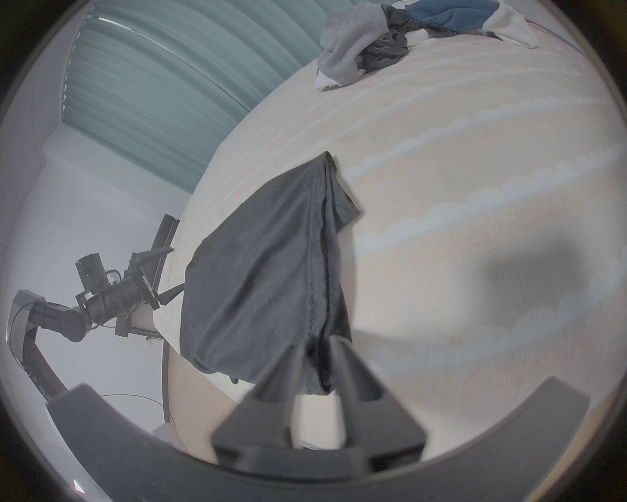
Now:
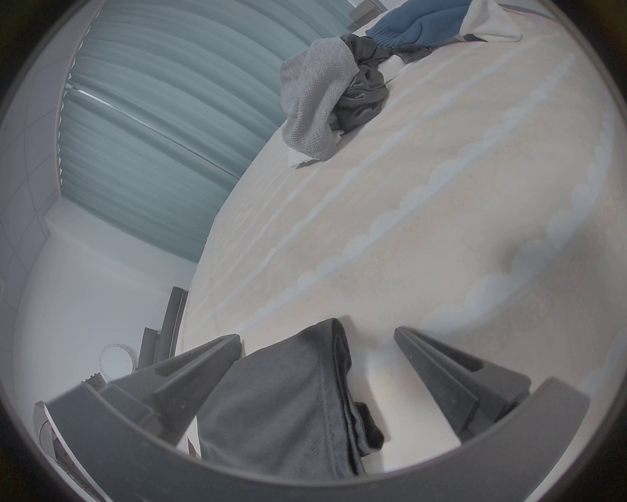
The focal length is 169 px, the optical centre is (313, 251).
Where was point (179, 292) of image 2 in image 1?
[170, 219]
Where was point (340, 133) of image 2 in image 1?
[363, 71]
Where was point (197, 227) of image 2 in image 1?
[199, 157]
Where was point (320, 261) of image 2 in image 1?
[332, 133]
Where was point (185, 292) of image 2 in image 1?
[176, 219]
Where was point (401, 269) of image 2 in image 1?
[385, 127]
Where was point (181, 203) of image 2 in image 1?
[187, 129]
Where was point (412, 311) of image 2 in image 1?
[388, 141]
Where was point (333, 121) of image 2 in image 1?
[359, 61]
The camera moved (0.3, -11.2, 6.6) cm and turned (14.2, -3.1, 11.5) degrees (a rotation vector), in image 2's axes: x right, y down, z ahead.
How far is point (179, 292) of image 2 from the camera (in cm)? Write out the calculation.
Same point in image 1: (170, 219)
Lens distortion: too large to triangulate
Depth ≈ 191.2 cm
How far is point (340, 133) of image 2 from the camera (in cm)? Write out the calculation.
Same point in image 1: (363, 71)
Lens distortion: too large to triangulate
Depth ≈ 21.4 cm
